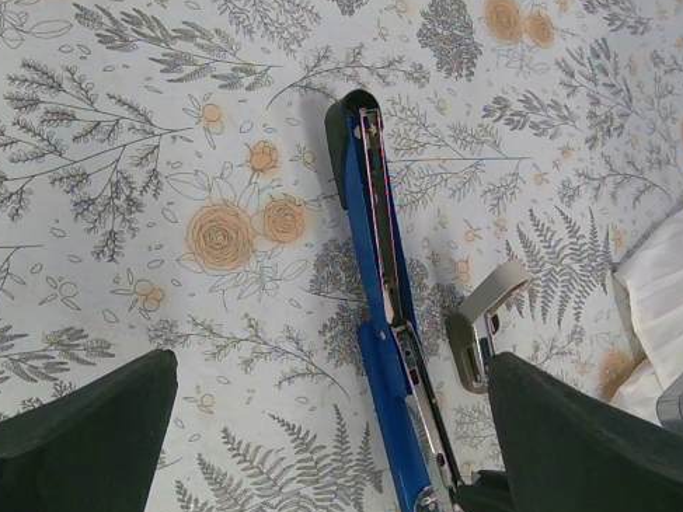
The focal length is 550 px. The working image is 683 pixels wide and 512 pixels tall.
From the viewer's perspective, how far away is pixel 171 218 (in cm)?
30.3

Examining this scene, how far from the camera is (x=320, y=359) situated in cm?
33.8

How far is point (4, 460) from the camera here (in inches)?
2.92

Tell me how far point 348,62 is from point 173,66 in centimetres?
11.4

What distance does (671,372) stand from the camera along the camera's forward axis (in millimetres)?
473

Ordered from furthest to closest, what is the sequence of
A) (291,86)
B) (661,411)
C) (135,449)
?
(291,86) → (661,411) → (135,449)

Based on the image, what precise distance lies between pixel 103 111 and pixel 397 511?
0.303 metres

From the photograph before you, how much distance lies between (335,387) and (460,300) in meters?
0.116

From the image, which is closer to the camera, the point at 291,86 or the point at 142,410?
the point at 142,410

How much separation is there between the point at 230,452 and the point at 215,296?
90 millimetres

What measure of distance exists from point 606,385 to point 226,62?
1.304 ft

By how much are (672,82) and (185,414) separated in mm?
543

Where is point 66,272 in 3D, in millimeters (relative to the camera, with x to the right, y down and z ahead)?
(-139, 9, 275)

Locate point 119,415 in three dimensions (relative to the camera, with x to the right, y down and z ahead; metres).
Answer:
(-0.046, 0.033, 0.110)

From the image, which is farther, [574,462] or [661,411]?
[661,411]

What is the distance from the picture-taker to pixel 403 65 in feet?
1.265

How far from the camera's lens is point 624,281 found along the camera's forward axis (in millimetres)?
469

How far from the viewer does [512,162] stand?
1.407 feet

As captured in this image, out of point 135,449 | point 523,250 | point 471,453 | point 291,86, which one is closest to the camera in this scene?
point 135,449

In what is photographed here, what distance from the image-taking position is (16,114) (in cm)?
27.1

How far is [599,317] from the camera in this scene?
0.466m

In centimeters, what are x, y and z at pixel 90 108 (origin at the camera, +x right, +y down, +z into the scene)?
(-13.1, -7.6, 28.8)

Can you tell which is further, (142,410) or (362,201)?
(362,201)
